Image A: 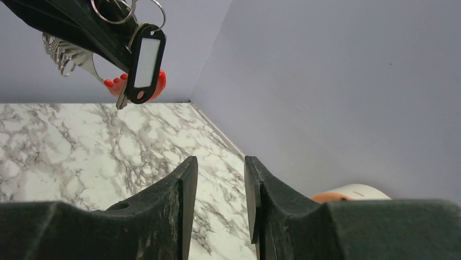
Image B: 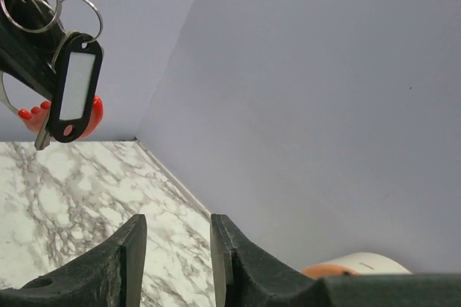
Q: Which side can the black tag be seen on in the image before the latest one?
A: left
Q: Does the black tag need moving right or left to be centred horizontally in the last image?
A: right
